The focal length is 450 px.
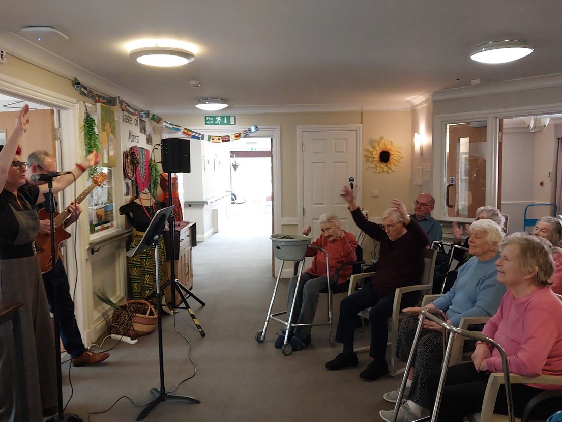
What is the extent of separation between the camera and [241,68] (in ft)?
12.5

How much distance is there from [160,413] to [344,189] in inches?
82.7

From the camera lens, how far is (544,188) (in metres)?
8.96

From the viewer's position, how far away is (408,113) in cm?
611

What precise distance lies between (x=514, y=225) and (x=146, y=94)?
7.49 metres

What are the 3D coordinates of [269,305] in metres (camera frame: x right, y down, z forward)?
(-0.13, 1.06, 5.05)

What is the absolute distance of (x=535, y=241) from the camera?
205 centimetres

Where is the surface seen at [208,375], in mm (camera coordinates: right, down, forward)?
(-528, 1205, 3290)

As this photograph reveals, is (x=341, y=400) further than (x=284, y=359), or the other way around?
(x=284, y=359)

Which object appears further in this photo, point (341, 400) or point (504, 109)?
point (504, 109)

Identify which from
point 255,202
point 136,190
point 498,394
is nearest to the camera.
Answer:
point 498,394

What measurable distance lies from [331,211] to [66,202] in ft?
12.0

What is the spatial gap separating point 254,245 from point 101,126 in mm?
5173

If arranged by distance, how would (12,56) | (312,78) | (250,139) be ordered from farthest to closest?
1. (250,139)
2. (312,78)
3. (12,56)

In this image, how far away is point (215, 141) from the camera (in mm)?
6299

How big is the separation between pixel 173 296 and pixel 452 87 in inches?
147

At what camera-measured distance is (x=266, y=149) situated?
53.4 feet

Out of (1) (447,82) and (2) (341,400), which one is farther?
(1) (447,82)

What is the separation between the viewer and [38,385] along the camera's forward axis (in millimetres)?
2503

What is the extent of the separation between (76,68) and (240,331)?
8.78ft

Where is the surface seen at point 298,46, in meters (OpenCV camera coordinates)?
(0.12, -1.14, 3.13)

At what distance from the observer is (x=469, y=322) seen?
2.44 metres

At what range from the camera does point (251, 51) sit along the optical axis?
3.25 m
